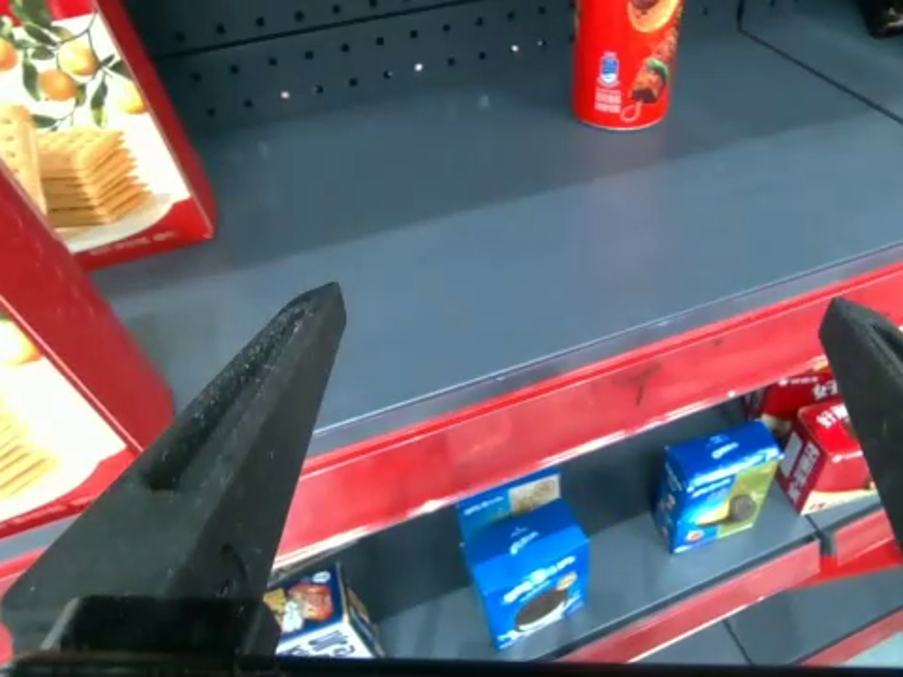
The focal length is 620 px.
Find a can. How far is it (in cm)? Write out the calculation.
Position in the image: (623, 61)
Opposite edges: (574, 61), (673, 66)
Size in pixels = sqrt((673 - 574)**2 + (66 - 61)**2) = 99 px
Real size ~ 6.2 cm
Distance from the camera = focal length * real size / size in pixels = 620 * 6.2 / 99 = 38.8 cm
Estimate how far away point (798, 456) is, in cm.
64.3
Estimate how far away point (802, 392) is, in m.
0.667
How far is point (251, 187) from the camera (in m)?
0.374
